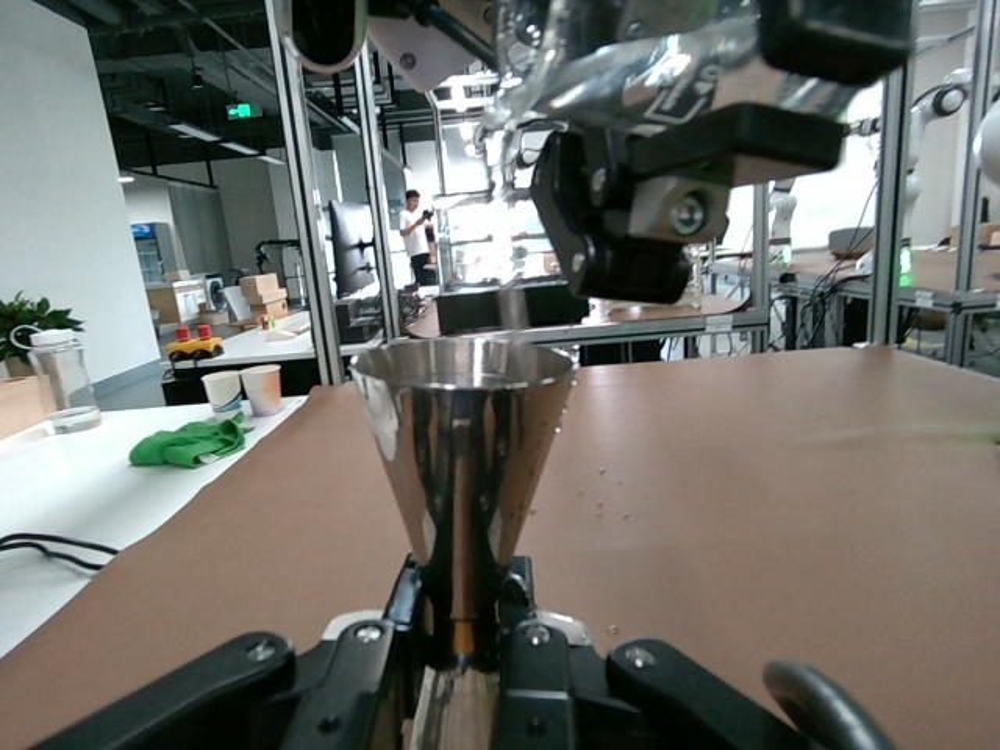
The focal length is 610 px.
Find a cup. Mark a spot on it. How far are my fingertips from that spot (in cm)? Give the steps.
Where the fingertips would meet: pixel (466, 610), depth ≈ 16.4 cm
Cup: pixel (261, 382), depth ≈ 115.6 cm
Ahead = object depth − fingertip depth = 115.6 − 16.4 = 99.2 cm
Right of the fingertips ≈ -45.5 cm
Down from the fingertips ≈ -6.2 cm
Total distance = √(ahead² + right² + down²) = √(99.2² + (-45.5)² + (-6.2)²) = 109.3 cm
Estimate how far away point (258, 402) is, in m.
1.157
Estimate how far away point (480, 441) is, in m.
0.108
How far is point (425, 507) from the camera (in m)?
0.115
